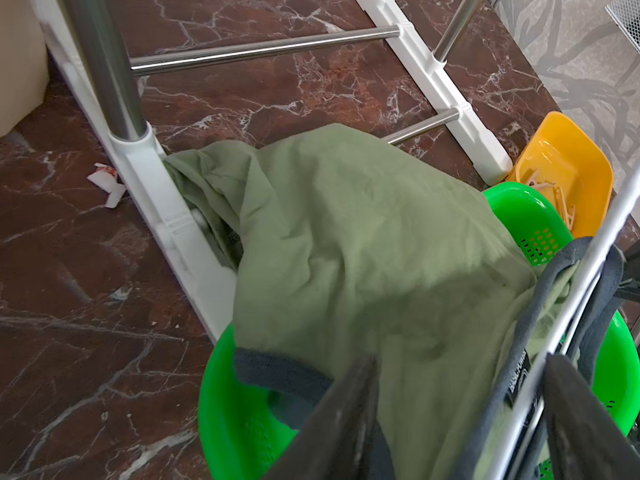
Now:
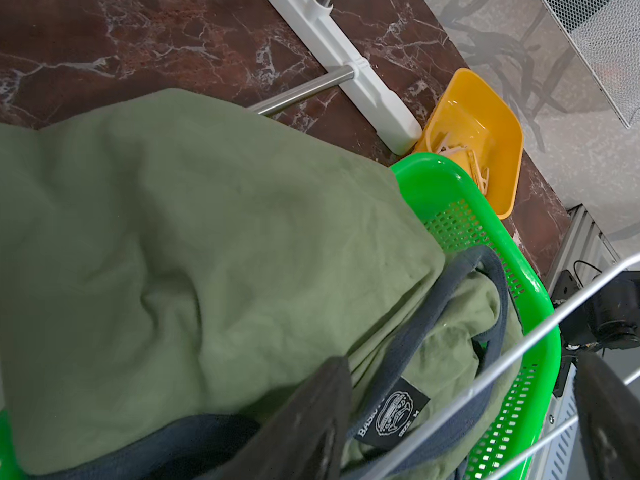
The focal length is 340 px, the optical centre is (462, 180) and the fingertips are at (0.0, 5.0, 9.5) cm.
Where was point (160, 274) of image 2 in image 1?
[321, 246]
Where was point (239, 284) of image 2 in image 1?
[367, 259]
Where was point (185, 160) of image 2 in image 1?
[341, 172]
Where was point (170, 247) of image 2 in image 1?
[329, 227]
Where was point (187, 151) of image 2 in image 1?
[343, 165]
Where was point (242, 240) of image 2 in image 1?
[372, 230]
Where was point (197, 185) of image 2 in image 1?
[347, 189]
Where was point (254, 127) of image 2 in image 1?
[385, 152]
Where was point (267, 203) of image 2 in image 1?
[390, 207]
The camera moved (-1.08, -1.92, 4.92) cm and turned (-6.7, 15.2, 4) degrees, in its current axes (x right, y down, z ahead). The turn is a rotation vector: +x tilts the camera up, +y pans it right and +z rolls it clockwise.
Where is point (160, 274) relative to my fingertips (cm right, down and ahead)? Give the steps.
Match in image 1: (321, 246)
Lens distortion: small
With the camera's turn undone = (321, 246) rotated by (6.7, -15.2, -4) degrees = (208, 227)
Shift in x = 208 − 160 = 48 px
Pixels from centre = 208 − 462 = -254 px
Depth = (focal length × move right − pixels from centre × move ahead) ÷ shift = (340 × (-1.08) − (-254) × 4.92) ÷ 48 = (-367.2 − (-1249.68)) ÷ 48 = 882.48 ÷ 48 = 18.4 cm
Right of the camera ≈ -16.4 cm
Down from the camera ≈ 4.8 cm
From the fingertips = (right, down, depth) − fingertips = (-16.4, 4.8, 18.4) − (0.0, 5.0, 9.5) = (-16.4, -0.2, 8.9) cm
Between the fingers? no
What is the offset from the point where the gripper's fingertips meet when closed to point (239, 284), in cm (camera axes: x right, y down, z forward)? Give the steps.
Match in image 1: (367, 259)
Lens distortion: small
With the camera's turn undone = (367, 259) rotated by (6.7, -15.2, -4) degrees = (268, 235)
Shift in y = 235 − 284 = -49 px
Pixels from centre = 235 − 180 = 55 px
Depth = (focal length × move down − pixels from centre × move ahead) ÷ shift = (340 × (-1.92) − 55 × 4.92) ÷ (-49) = (-652.8 − 270.6) ÷ (-49) = -923.4 ÷ (-49) = 18.8 cm
Right of the camera ≈ -12.3 cm
Down from the camera ≈ 5.4 cm
From the fingertips = (right, down, depth) − fingertips = (-12.3, 5.4, 18.8) − (0.0, 5.0, 9.5) = (-12.3, 0.4, 9.3) cm
Between the fingers? no
